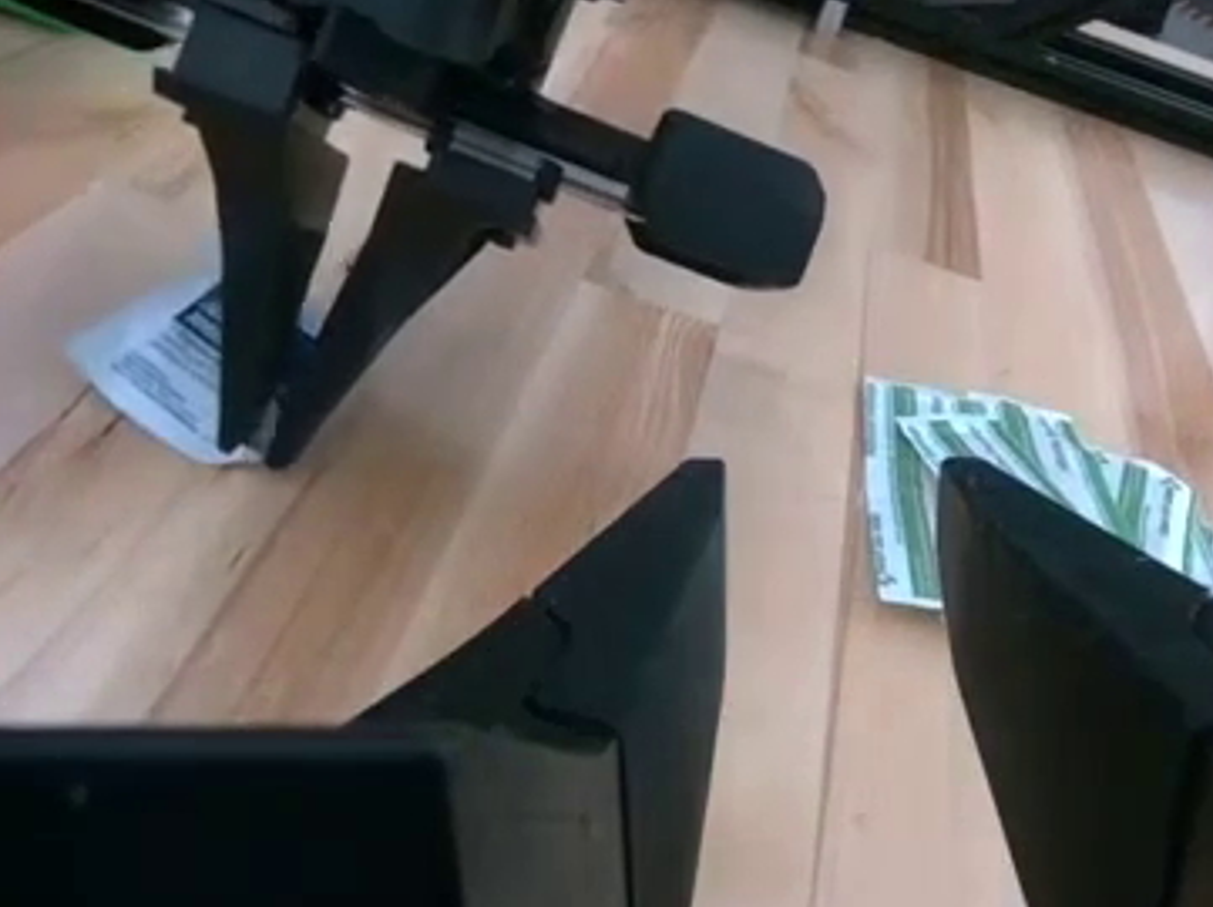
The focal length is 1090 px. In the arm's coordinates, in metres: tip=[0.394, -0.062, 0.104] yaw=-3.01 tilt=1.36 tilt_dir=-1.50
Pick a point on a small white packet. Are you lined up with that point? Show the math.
Small white packet: pixel (162, 361)
Spot straight below the gripper: below the image
Error right in the image ≈ -0.122 m
Error up in the image ≈ 0.123 m
Image right, in the arm's axes = (cos(yaw), sin(yaw)) = (cos(-3.01), sin(-3.01)) = (-0.991, -0.131)
Image up, in the arm's axes = (-sin(yaw), cos(yaw)) = (0.131, -0.991)
Move = error right × image right + error up × image up = -0.122 × (-0.991, -0.131) + 0.123 × (0.131, -0.991) = (0.137, -0.106) m
New position = tip + move = (0.394, -0.062) + (0.137, -0.106) = (0.531, -0.168) m
Distance to move = √(0.137² + (-0.106)²) = 0.173 m
Lined up (within 0.02 m)? 0.173 ≥ 0.02, so no
